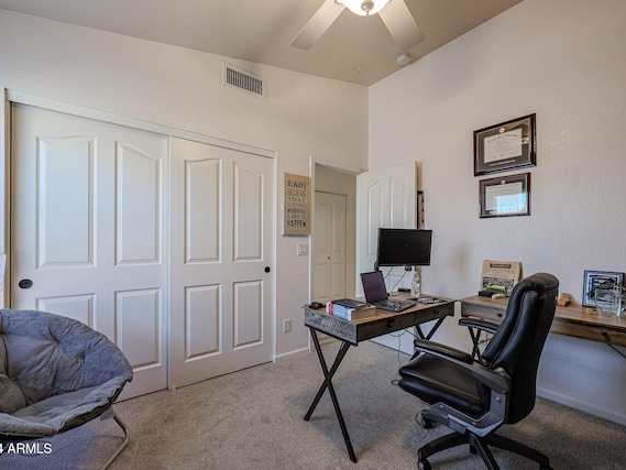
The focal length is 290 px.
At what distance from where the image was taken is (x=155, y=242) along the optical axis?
7.76 feet

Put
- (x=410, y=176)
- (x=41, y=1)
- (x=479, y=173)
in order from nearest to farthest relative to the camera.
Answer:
(x=41, y=1)
(x=479, y=173)
(x=410, y=176)

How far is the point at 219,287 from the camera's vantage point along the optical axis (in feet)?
8.63

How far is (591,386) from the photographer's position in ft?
6.42

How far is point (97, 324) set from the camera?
214 cm

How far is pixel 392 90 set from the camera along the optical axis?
3289mm

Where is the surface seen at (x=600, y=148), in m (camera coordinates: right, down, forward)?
(1.97, -0.60, 1.92)

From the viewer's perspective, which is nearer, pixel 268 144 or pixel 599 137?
pixel 599 137

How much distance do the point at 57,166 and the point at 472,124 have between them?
3243 millimetres

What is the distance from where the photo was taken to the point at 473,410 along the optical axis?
52.4 inches

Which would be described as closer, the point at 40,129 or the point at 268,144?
the point at 40,129

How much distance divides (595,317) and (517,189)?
3.45ft

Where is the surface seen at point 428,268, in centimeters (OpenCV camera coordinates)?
(118, 33, 291)

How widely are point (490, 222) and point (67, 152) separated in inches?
128

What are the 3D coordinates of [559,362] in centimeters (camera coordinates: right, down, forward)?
(184, 95, 210)

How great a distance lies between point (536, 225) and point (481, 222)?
41 centimetres

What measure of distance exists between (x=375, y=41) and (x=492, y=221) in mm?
1903

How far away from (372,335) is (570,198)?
178 centimetres

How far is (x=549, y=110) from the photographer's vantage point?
2.14m

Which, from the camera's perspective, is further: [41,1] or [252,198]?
[252,198]

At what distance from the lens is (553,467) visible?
1514 millimetres

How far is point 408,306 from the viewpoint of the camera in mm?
1997

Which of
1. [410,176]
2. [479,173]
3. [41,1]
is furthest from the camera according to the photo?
[410,176]
